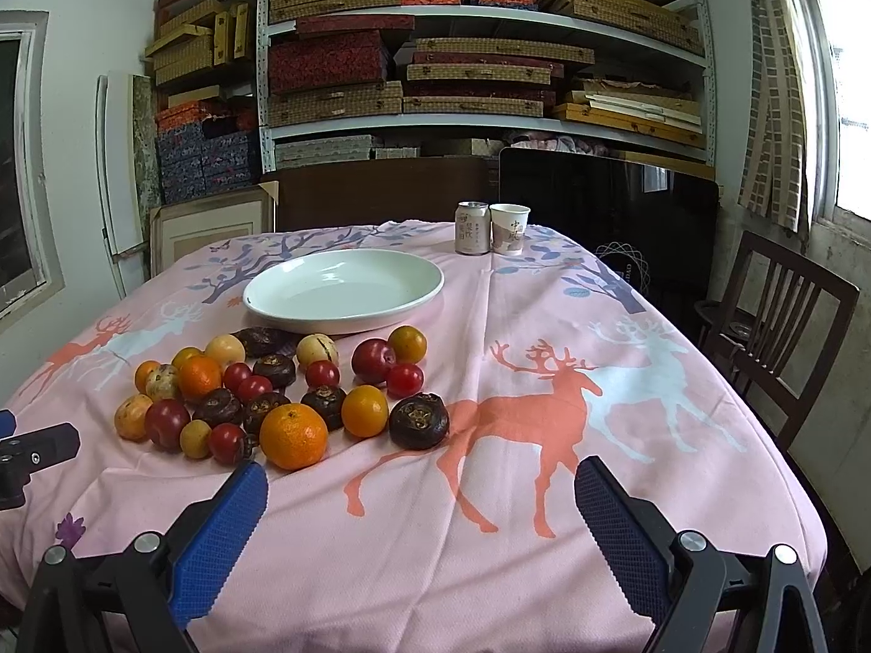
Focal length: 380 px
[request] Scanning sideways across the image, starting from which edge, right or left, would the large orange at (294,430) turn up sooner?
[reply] Left
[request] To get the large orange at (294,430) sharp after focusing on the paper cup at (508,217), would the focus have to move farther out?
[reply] No
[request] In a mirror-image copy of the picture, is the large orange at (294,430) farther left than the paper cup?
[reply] No
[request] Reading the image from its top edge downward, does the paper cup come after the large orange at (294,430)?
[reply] No
